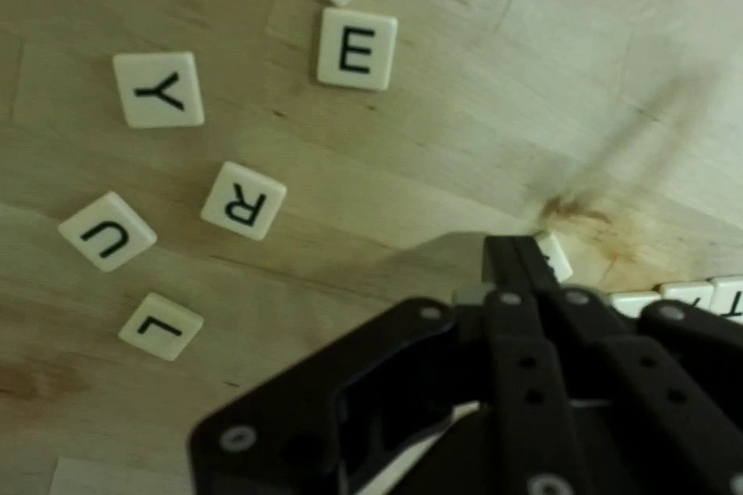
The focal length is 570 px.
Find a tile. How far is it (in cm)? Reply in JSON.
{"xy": [107, 231], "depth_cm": 15.9}
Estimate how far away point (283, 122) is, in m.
0.16
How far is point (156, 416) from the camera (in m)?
0.20
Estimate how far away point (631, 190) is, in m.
0.18
